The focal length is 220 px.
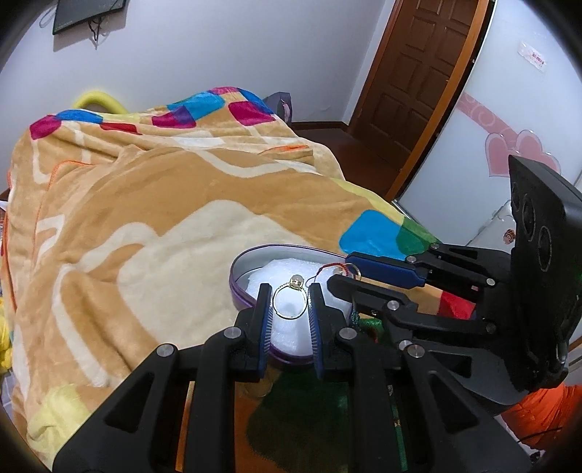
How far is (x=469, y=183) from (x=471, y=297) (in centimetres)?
104.2

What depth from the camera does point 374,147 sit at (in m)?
1.816

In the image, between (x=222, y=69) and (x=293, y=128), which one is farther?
(x=293, y=128)

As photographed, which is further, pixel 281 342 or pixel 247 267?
pixel 247 267

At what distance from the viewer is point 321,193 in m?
0.291

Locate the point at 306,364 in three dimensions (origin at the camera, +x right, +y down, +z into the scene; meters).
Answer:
(0.010, 0.085, 0.128)

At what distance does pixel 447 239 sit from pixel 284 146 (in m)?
1.018

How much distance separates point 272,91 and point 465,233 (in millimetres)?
1496

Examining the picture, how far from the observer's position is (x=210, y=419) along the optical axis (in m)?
0.040

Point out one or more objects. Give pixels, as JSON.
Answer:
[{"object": "gold stone-set ring", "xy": [290, 302]}]

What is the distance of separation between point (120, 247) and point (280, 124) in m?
0.524

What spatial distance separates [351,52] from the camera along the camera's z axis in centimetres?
135.3

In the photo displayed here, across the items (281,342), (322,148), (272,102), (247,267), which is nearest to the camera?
(281,342)

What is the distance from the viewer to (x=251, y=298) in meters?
0.152

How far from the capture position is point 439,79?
1.068m

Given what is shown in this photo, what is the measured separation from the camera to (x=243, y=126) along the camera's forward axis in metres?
0.533

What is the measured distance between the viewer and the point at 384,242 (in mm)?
255

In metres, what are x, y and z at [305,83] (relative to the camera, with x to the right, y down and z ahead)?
(0.109, -1.146, 1.423)
